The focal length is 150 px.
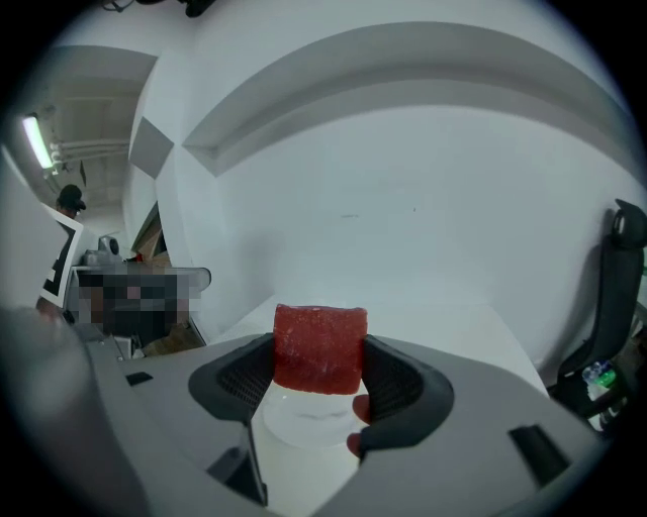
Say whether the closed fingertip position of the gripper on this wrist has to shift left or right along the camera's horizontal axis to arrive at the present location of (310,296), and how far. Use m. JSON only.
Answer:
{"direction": "left", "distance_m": 0.040}

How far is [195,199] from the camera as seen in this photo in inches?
20.11

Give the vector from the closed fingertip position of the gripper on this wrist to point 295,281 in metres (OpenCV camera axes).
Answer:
(-0.096, 0.032, 0.451)

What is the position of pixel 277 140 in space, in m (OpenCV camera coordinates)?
(-0.153, -0.392, 0.423)

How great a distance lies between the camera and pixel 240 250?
2.077 feet

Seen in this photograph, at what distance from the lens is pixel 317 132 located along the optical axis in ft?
1.222

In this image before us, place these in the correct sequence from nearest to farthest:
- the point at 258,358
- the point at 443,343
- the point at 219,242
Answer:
the point at 258,358 → the point at 443,343 → the point at 219,242

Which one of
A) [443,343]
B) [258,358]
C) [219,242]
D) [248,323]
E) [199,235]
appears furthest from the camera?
[219,242]

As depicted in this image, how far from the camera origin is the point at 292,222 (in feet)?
1.608

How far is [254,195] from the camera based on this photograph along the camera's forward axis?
1.700 ft

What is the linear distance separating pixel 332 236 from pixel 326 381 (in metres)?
0.394

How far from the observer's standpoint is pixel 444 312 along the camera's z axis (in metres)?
0.348

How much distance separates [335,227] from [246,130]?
52.4 centimetres

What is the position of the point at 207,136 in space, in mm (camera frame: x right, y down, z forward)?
(-474, -499, 433)

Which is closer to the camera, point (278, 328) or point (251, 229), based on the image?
point (278, 328)

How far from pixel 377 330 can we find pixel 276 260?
0.418 m

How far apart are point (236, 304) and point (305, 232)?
533 mm

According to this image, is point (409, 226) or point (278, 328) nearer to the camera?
point (278, 328)

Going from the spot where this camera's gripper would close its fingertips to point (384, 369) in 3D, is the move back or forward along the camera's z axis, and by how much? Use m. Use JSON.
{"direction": "back", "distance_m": 0.034}

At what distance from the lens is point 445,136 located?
0.845 ft

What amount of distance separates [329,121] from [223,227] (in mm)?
612

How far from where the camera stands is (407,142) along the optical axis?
0.301 m

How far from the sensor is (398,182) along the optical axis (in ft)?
1.120

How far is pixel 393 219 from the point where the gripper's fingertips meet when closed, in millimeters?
363

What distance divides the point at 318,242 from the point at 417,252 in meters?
0.287

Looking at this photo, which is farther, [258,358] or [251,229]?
[251,229]

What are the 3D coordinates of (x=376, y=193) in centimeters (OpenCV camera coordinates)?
(13.9, -17.1, 37.1)
